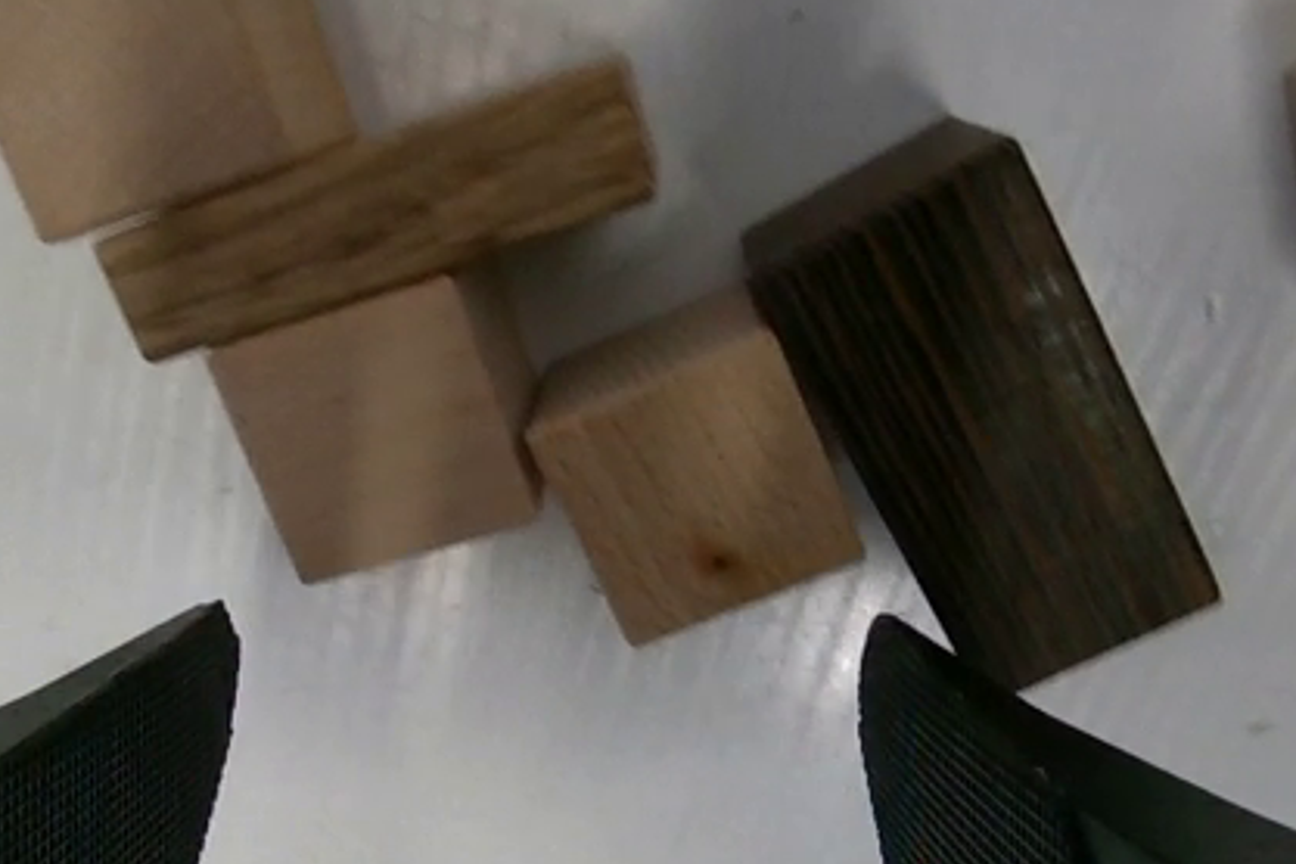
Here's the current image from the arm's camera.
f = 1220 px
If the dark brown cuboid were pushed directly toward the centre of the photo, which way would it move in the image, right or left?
left
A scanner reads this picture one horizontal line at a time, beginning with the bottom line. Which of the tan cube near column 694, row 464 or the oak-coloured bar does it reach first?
the tan cube
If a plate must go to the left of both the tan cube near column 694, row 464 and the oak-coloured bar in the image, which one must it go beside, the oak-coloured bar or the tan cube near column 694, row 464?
the oak-coloured bar
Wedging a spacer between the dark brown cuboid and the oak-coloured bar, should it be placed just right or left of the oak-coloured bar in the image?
right
